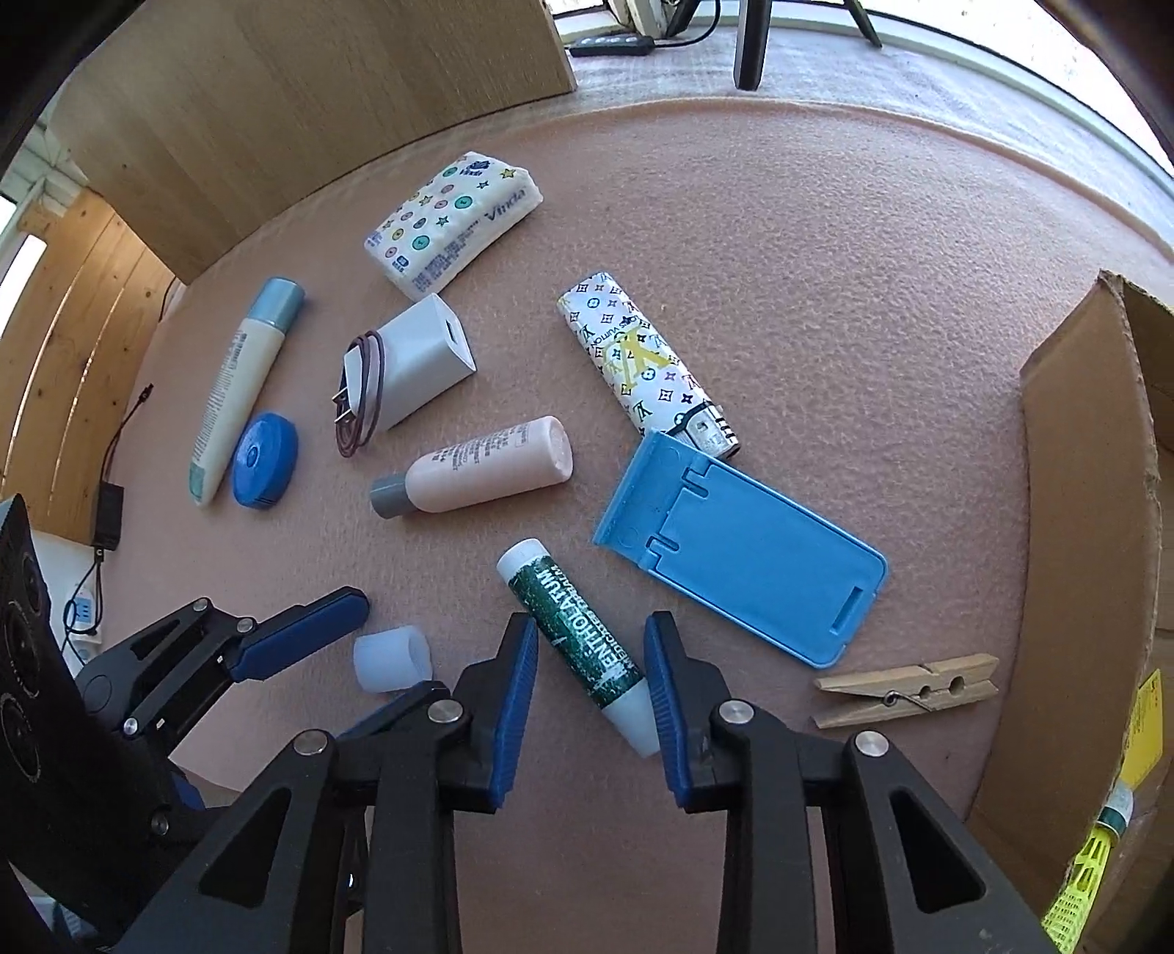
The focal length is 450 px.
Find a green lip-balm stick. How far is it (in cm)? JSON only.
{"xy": [617, 687], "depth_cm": 11.1}
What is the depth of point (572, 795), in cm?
12.1
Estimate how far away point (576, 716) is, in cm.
12.6
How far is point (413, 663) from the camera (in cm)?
13.4
